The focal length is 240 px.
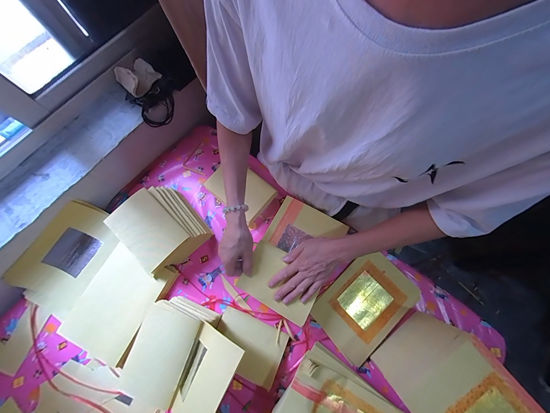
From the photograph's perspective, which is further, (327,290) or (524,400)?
(327,290)

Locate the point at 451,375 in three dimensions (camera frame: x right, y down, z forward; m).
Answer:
(0.275, 0.262, 0.366)

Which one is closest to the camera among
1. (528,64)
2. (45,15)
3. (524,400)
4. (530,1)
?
(530,1)

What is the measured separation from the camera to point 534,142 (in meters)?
0.201

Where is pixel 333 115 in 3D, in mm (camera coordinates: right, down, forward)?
(61, -94, 243)

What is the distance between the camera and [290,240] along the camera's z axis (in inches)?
20.93

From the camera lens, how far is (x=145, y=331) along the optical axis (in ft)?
1.552

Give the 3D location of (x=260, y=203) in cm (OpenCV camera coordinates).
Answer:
(-3.8, -0.8, 60.9)

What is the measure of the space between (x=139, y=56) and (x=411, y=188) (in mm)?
668

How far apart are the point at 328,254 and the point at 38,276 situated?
0.682 m

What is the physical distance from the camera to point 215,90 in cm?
38.3

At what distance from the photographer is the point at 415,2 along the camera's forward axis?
0.145 meters

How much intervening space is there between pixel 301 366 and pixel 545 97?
487 millimetres

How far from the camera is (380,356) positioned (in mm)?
515

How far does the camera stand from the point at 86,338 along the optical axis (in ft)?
1.706

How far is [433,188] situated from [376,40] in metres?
0.223

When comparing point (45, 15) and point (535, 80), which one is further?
point (45, 15)

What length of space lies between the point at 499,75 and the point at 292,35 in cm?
16.1

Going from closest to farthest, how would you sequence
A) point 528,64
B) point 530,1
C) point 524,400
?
point 530,1 < point 528,64 < point 524,400

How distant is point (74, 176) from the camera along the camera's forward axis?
534 mm

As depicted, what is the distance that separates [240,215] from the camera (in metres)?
0.447

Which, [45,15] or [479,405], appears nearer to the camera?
[479,405]

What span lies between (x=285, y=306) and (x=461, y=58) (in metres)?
0.459
